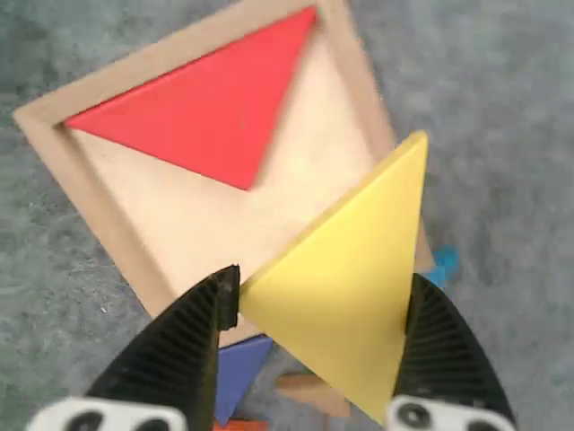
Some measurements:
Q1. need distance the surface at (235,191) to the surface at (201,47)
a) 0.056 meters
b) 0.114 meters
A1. a) 0.056 meters

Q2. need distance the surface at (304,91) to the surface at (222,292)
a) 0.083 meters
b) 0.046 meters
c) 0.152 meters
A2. a) 0.083 meters

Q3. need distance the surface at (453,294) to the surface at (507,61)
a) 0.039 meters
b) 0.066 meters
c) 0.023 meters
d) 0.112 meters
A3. d) 0.112 meters

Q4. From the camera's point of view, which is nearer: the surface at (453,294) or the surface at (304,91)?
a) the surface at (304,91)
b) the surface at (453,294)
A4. a) the surface at (304,91)

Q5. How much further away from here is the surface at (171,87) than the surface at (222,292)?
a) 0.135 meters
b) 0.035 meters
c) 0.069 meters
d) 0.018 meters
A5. b) 0.035 meters

